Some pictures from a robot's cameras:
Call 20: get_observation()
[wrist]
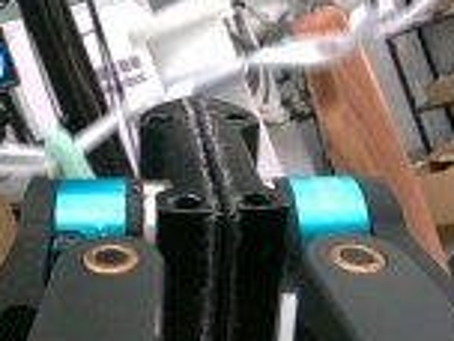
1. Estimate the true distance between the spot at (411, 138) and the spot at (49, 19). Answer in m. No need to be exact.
2.4 meters
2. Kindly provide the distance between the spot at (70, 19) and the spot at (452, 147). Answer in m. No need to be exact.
2.0 meters
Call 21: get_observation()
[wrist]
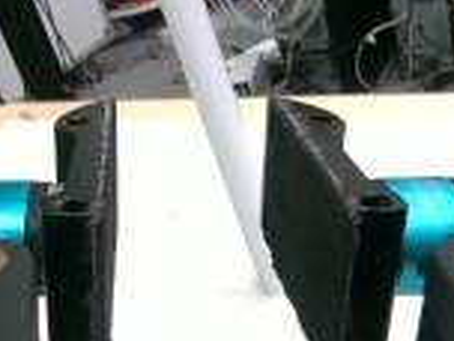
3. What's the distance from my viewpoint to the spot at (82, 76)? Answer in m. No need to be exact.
2.7 meters
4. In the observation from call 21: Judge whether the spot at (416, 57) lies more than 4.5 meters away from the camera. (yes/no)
no
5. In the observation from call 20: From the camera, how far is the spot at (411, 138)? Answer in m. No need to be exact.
3.3 meters
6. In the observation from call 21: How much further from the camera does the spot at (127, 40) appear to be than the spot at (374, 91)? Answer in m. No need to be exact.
1.1 meters
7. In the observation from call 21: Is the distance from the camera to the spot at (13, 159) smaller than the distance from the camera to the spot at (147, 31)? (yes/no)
yes
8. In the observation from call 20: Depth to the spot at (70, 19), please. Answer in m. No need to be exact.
1.4 meters
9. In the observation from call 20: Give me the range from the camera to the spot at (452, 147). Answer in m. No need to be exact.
2.9 meters
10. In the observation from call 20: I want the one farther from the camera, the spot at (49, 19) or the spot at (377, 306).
the spot at (49, 19)
